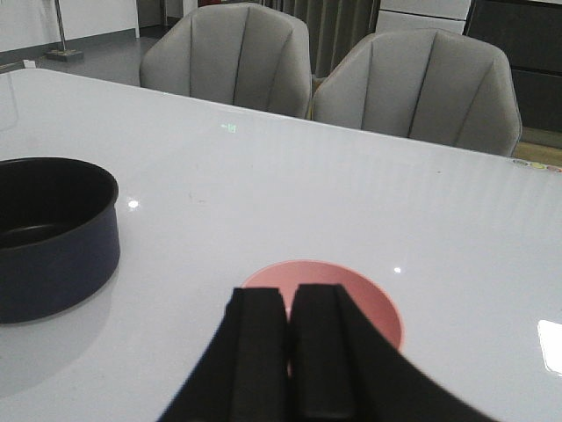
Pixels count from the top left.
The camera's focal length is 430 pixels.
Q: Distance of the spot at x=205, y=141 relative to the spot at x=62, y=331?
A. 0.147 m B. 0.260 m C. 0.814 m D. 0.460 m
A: D
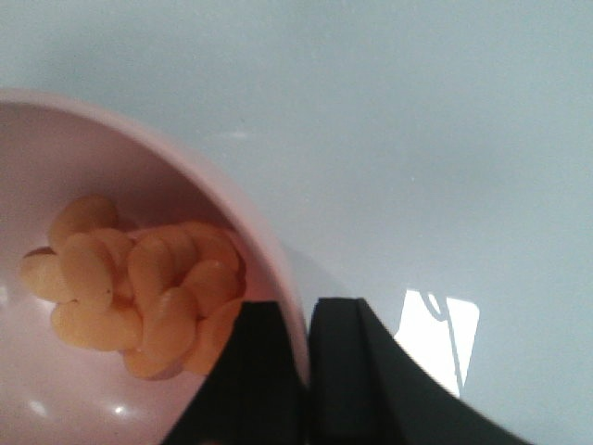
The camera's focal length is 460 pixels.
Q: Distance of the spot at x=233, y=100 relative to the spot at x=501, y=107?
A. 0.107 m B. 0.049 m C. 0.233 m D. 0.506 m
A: A
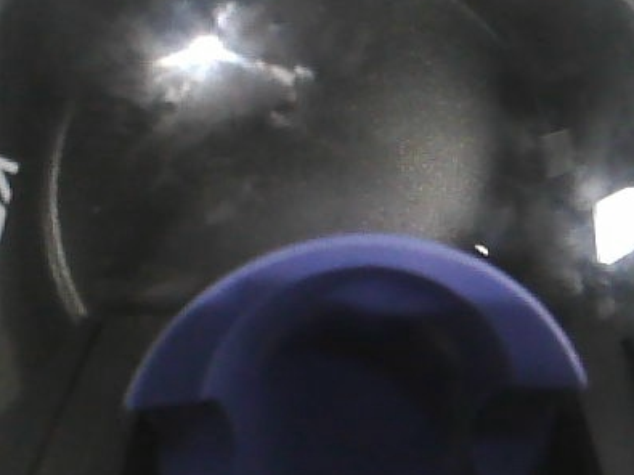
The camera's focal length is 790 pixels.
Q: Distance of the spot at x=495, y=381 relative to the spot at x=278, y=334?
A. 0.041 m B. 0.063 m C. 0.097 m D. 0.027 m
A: D
